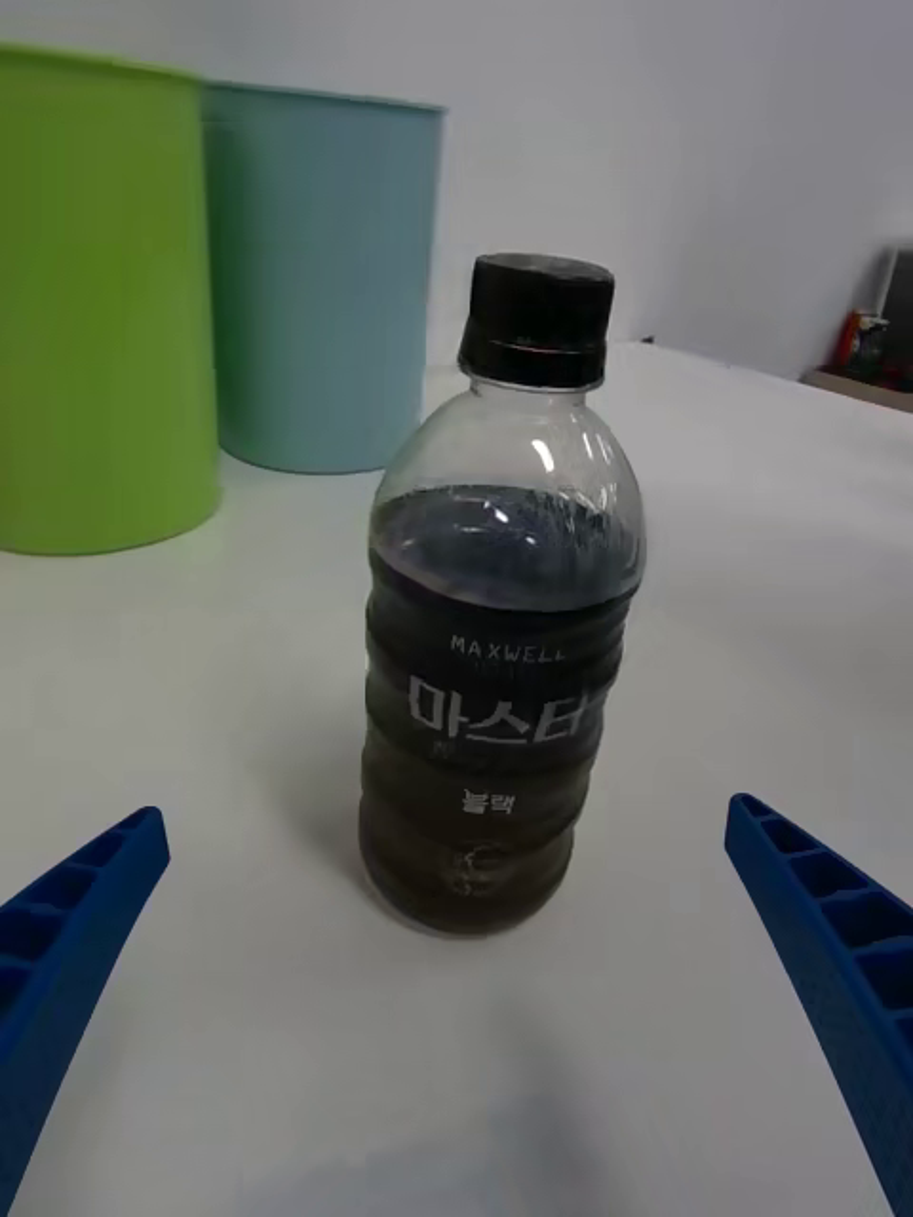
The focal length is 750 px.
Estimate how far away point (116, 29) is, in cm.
43.1
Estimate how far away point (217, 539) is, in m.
0.427
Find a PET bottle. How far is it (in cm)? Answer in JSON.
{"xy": [499, 628], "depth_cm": 16.4}
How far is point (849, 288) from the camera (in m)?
1.324
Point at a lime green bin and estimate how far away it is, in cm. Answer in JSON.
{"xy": [97, 307], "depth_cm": 34.3}
